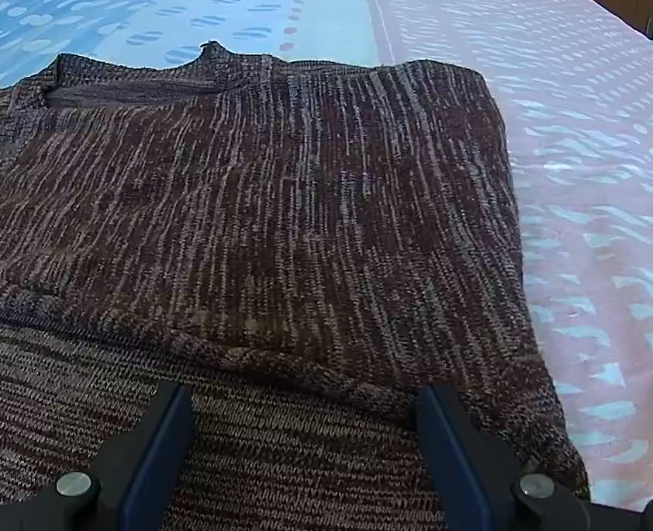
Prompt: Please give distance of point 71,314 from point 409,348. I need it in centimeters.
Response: 9.5 cm

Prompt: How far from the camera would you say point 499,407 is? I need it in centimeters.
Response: 10.1 cm

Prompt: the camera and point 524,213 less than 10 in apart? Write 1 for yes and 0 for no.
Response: 1

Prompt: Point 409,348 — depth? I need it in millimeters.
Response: 117 mm

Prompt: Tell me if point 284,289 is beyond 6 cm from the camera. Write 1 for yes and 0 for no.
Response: 1

